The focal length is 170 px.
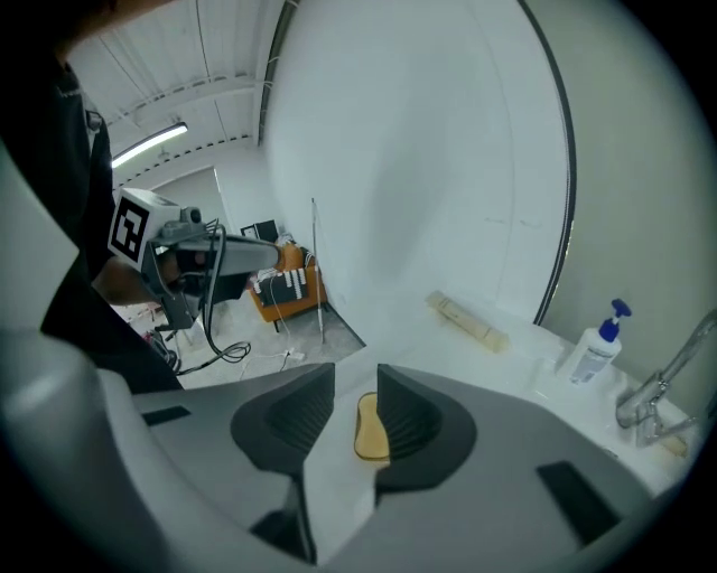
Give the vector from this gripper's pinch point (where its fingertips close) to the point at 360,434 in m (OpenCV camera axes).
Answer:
(0.010, 0.166, 0.093)

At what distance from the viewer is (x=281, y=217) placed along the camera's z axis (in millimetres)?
2880

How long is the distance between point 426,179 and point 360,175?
0.310m

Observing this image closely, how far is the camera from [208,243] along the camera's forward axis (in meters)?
0.130

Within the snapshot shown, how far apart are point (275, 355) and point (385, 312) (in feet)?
3.778

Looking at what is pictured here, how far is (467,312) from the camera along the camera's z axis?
365 millimetres

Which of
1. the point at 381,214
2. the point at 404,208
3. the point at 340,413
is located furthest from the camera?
the point at 381,214

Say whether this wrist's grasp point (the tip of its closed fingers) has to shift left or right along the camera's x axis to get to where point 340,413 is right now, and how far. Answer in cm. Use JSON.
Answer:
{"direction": "left", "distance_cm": 2.3}

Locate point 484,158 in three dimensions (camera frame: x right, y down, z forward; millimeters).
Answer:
(244, -246, 236)

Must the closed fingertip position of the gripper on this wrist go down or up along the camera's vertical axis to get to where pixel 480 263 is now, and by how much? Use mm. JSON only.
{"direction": "up", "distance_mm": 102}

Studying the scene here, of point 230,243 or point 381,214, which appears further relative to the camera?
point 381,214

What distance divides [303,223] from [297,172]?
492 mm

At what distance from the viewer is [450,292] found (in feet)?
1.422

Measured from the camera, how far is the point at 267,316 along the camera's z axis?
143.1 centimetres

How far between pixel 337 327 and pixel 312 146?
1.420m

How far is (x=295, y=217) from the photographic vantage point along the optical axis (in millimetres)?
1830

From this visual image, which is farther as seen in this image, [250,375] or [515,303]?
[250,375]

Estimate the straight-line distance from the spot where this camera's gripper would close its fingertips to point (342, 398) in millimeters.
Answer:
216

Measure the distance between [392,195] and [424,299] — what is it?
0.355 metres

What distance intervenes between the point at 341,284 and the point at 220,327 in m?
1.777

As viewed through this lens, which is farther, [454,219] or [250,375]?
[250,375]

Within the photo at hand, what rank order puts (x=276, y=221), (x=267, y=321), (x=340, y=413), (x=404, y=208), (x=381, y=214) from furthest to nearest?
1. (x=276, y=221)
2. (x=267, y=321)
3. (x=381, y=214)
4. (x=404, y=208)
5. (x=340, y=413)

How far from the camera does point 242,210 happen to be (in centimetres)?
284.1

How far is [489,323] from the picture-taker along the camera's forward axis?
1.070 ft

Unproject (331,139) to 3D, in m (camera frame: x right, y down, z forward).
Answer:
(-0.127, -0.679, 0.639)

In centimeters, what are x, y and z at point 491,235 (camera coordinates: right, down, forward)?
(27.7, -10.4, 29.3)

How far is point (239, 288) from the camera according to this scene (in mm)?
167
